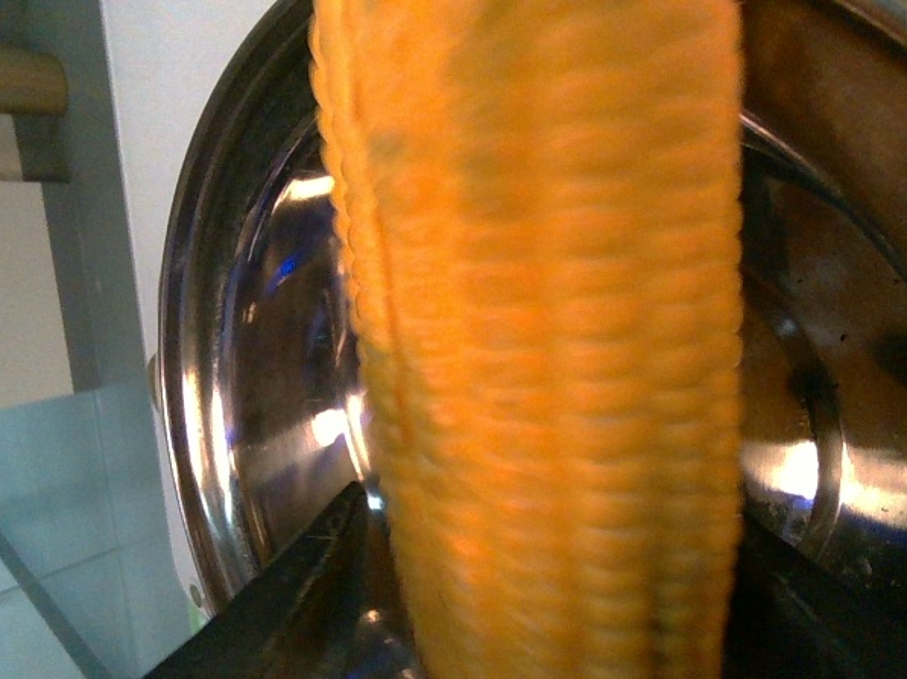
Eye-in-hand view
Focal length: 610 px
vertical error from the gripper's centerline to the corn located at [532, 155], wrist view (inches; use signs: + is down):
-2.3
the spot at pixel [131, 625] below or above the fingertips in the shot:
below
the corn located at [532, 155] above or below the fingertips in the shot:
above
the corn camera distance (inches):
2.3
